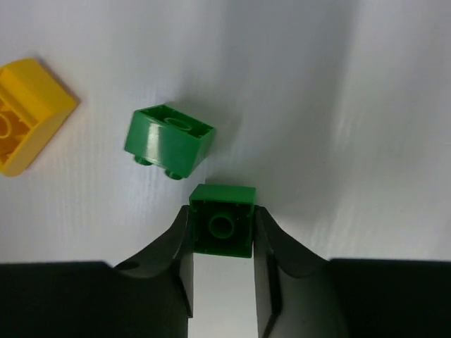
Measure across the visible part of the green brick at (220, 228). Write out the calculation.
Real size ~ 3.5 cm
Endpoints: (219, 255), (223, 185)
Size in pixels = sqrt((223 - 219)**2 + (255 - 185)**2) = 70 px
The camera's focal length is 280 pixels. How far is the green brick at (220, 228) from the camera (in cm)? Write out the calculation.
Depth = focal length * real size / size in pixels = 280 * 3.5 / 70 = 14.0 cm
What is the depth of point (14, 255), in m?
0.193
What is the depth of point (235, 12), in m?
0.125
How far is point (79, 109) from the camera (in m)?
0.151
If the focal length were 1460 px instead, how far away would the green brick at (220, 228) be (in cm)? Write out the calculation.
Depth = focal length * real size / size in pixels = 1460 * 3.5 / 70 = 73.0 cm
